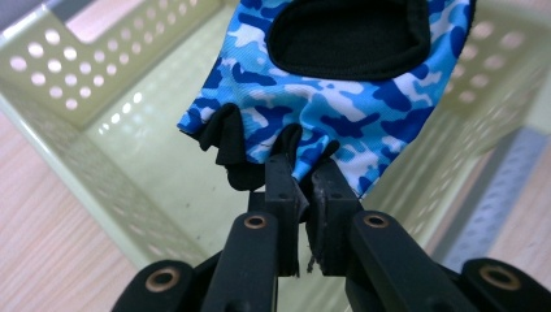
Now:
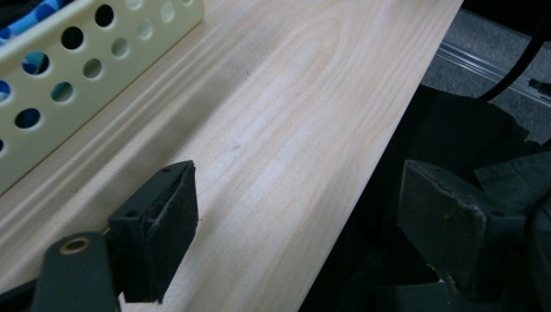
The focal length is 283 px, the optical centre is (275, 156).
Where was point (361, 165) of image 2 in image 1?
out of view
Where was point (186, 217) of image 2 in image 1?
on the gripper
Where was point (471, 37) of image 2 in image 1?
out of view
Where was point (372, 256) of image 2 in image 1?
out of view
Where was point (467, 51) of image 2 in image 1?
out of view
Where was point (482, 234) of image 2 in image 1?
on the gripper
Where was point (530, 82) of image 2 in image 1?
out of view
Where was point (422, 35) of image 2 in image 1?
out of view
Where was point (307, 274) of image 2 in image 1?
out of view
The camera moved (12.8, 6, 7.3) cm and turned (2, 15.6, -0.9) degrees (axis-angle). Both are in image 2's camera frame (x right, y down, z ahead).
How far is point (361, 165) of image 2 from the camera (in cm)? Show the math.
Match in image 1: out of view, so can't triangulate
Depth by eye ≈ 13.3 cm
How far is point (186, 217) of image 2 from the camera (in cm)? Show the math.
Match in image 1: it moves with the camera, so can't triangulate
Depth by eye ≈ 8.6 cm
